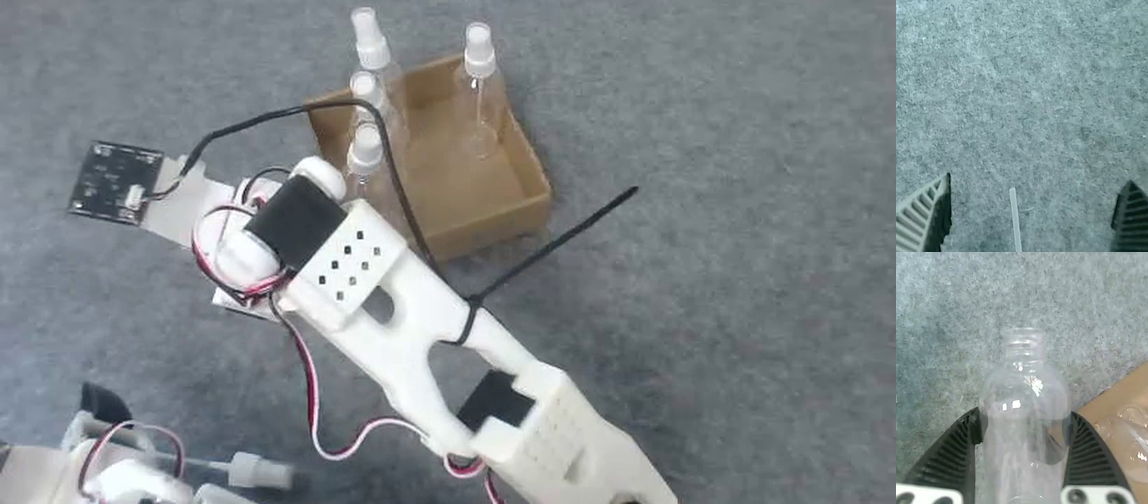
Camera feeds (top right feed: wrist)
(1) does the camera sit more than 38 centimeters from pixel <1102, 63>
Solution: no
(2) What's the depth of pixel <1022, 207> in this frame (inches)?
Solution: 6.8 inches
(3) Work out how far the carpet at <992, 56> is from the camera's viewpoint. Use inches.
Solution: 7.8 inches
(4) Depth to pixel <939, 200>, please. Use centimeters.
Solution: 11.0 centimeters
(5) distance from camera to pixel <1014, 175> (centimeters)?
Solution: 17.7 centimeters
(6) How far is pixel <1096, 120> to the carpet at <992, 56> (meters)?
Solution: 0.070 meters
